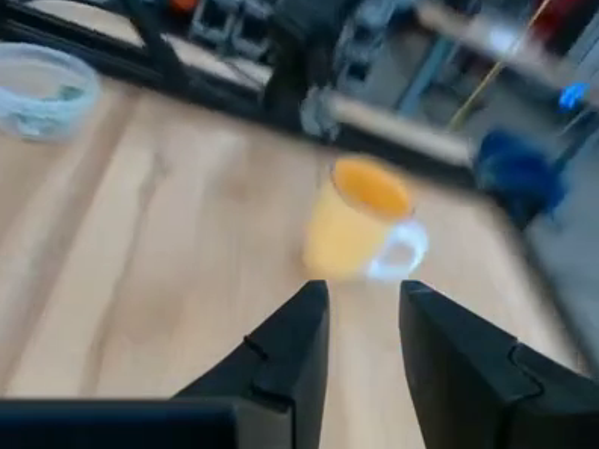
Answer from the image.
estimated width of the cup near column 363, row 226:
3.7 in.
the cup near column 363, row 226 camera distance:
16.9 in.
